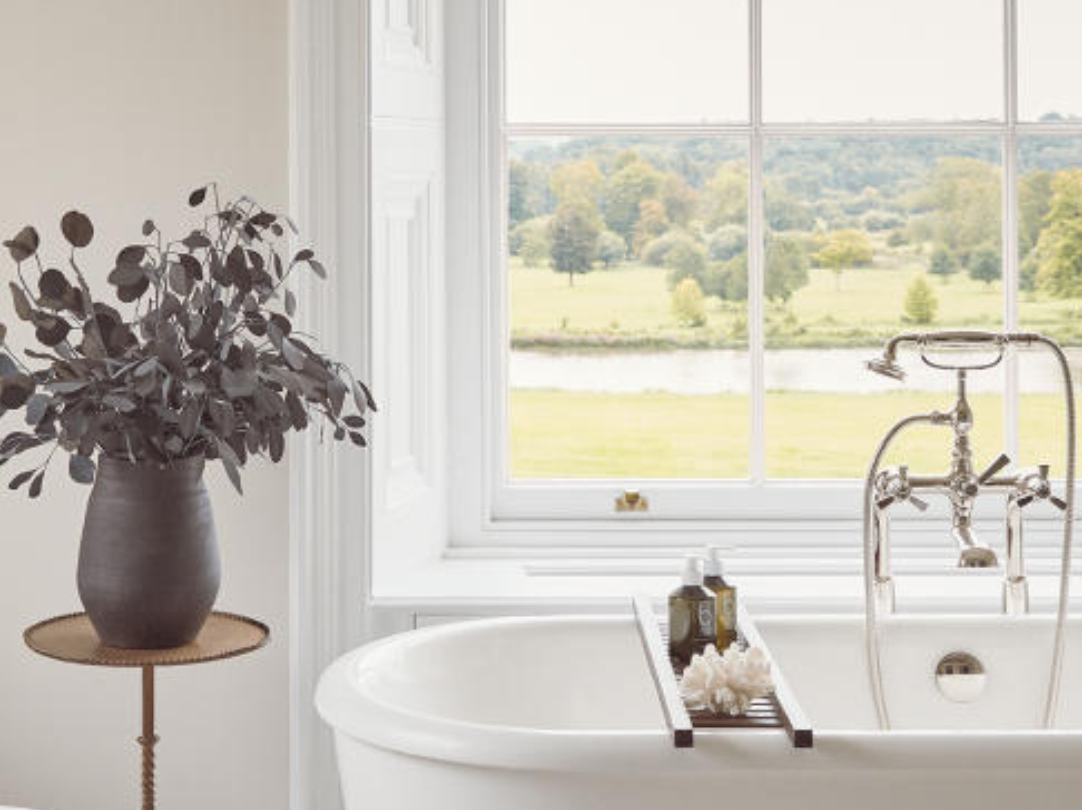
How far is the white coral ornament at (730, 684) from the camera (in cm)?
229.9
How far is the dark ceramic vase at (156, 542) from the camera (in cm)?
253.5
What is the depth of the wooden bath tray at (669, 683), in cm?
223.2
